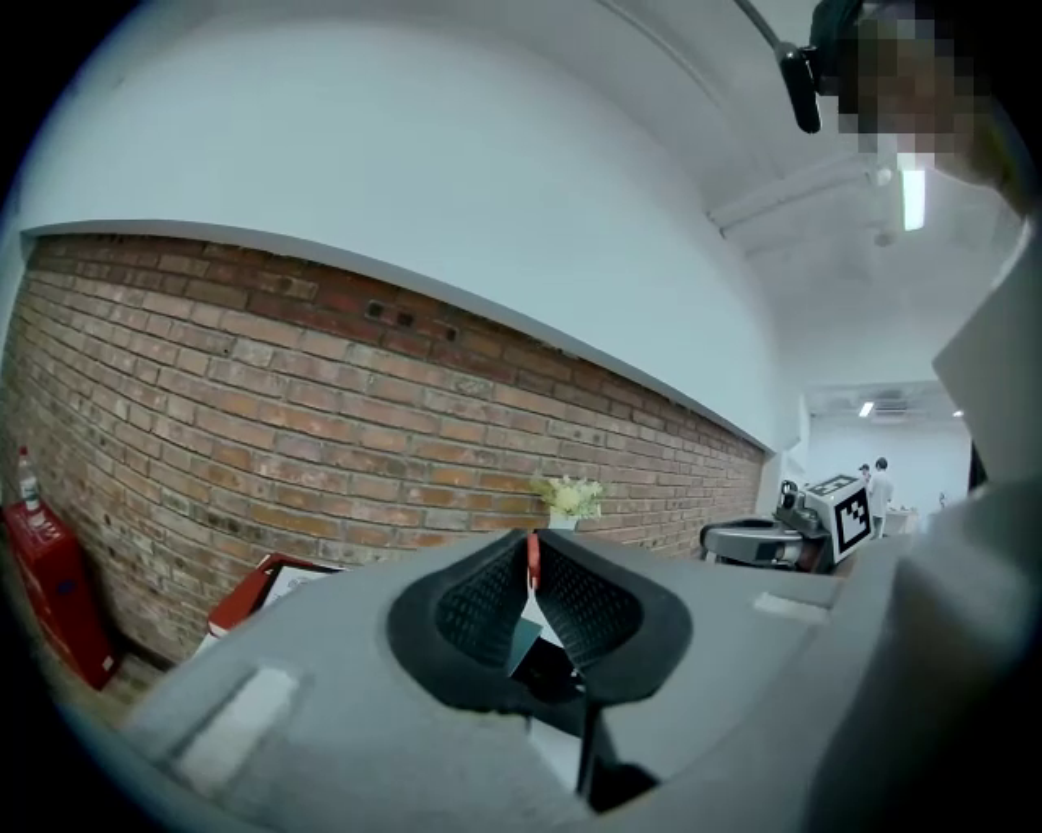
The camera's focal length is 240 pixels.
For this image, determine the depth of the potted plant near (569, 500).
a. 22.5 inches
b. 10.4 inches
a.
